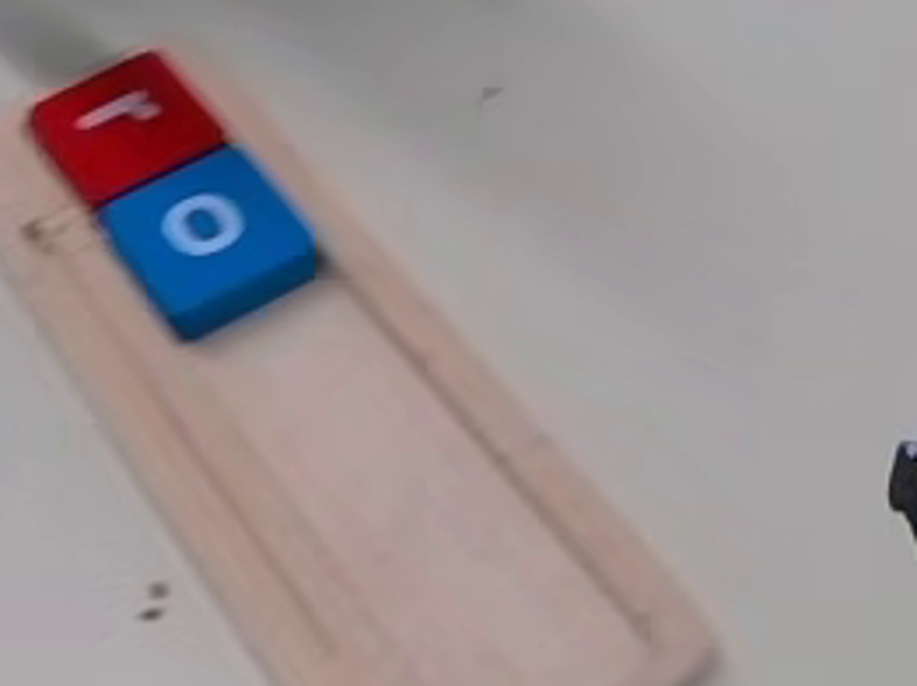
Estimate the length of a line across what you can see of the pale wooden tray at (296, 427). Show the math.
Real span ≈ 5.9 cm
Opposite edges: (169, 517), (447, 322)
Apparent span = √((447 - 169)² + (517 - 322)²) = 340 px
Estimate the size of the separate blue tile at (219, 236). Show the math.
Real span ≈ 3.0 cm
Opposite edges: (141, 280), (285, 201)
Apparent span = √((285 - 141)² + (280 - 201)²) = 164 px
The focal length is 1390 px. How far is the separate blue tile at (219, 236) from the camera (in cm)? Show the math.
Depth = focal length × real span / apparent span = 1390 × 3.0 / 164 = 25.4 cm
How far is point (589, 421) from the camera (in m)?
0.237
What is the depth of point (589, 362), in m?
0.244
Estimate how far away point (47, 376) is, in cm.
24.4
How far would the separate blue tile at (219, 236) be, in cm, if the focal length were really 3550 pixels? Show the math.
Depth = focal length × real span / apparent span = 3550 × 3.0 / 164 = 64.9 cm
